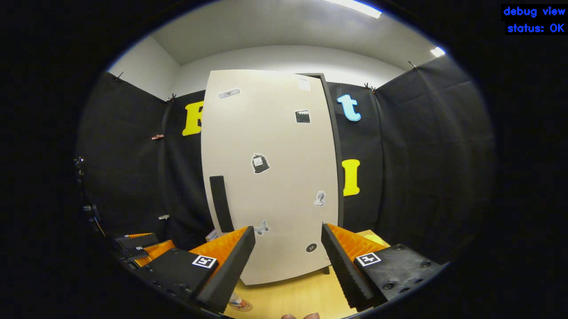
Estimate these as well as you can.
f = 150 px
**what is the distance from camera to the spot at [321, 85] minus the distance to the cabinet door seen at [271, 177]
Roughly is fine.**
The spot at [321, 85] is farther by 7 cm.

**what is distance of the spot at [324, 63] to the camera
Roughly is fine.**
Maybe 106 cm.

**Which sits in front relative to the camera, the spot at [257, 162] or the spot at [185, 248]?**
The spot at [257, 162] is closer to the camera.

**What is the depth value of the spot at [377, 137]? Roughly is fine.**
101 cm.

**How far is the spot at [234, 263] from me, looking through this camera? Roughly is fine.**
The camera is 8 cm from the spot at [234, 263].

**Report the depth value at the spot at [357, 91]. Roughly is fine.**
Approximately 103 cm.

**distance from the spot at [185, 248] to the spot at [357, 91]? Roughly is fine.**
~208 cm

